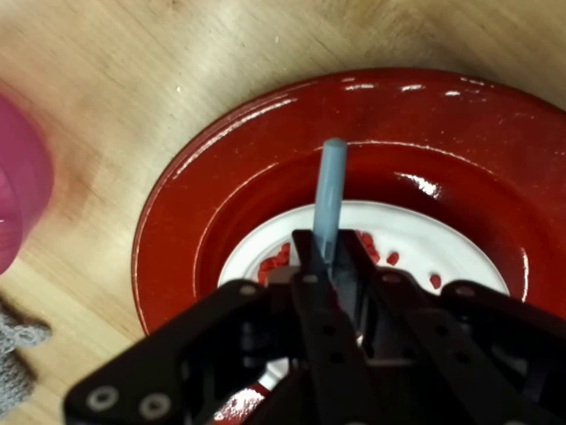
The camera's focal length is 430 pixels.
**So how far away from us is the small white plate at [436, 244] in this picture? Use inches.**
About 8.2 in.

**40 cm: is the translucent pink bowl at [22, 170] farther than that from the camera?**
No.

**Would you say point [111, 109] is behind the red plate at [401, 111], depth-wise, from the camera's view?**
Yes.

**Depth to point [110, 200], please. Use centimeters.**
About 24.3 cm.

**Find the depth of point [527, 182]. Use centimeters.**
About 18.9 cm.

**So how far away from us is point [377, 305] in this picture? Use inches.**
About 4.7 in.

